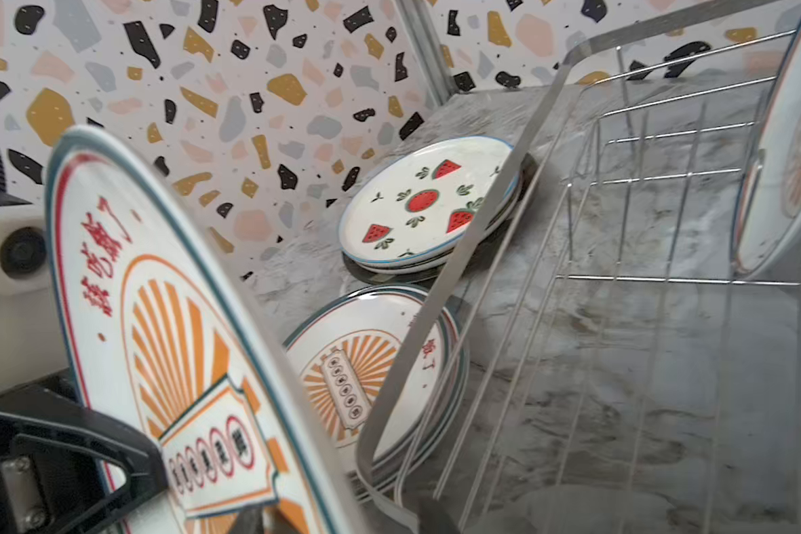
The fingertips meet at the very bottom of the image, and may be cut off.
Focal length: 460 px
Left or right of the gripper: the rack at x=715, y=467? right
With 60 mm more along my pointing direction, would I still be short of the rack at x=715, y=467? yes
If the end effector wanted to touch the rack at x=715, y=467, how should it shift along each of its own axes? 192 mm right, 102 mm down, 99 mm forward
